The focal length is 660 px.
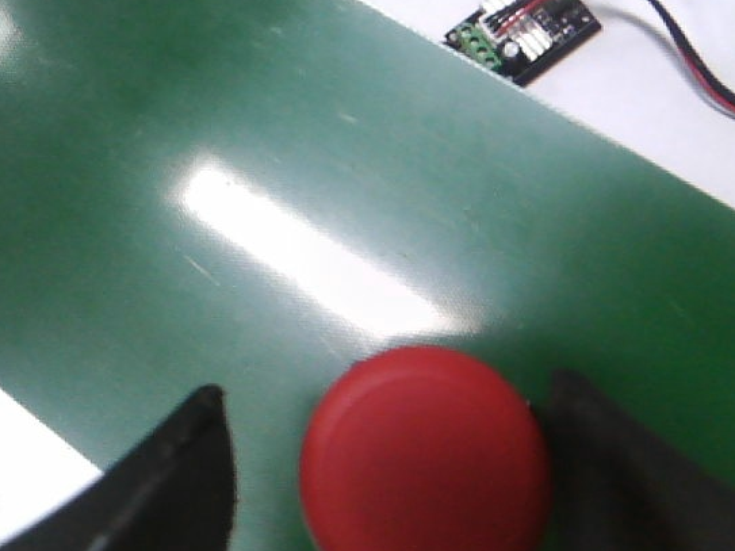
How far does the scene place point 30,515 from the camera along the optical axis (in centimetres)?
25.9

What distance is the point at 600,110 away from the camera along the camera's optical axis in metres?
0.246

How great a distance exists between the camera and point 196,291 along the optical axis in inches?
7.29

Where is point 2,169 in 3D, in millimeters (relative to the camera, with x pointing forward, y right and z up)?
(199, -107, 31)

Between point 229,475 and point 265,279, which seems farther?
point 265,279

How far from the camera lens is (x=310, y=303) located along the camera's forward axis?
180 millimetres

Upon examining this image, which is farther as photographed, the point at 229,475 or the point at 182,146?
the point at 182,146

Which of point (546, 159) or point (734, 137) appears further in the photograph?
point (734, 137)

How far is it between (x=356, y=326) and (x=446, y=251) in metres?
0.031

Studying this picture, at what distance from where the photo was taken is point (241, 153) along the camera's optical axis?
0.617 feet

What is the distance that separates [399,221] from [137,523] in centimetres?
11.6

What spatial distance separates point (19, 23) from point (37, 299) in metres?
0.085

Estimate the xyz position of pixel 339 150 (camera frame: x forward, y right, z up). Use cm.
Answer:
(18.4, -0.8, 3.5)

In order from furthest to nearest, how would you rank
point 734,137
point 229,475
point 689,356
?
point 734,137 → point 689,356 → point 229,475

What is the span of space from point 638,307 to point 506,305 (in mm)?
32

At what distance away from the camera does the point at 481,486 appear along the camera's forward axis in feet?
0.375

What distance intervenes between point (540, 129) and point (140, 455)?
0.131 meters

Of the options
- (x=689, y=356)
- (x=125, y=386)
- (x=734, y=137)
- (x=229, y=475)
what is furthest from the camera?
(x=734, y=137)

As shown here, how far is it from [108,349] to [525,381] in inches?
4.43

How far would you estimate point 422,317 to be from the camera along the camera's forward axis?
175 mm

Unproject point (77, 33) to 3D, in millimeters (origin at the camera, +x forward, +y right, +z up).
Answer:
(201, -87, 73)

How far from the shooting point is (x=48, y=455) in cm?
26.2

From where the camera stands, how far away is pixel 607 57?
249 mm
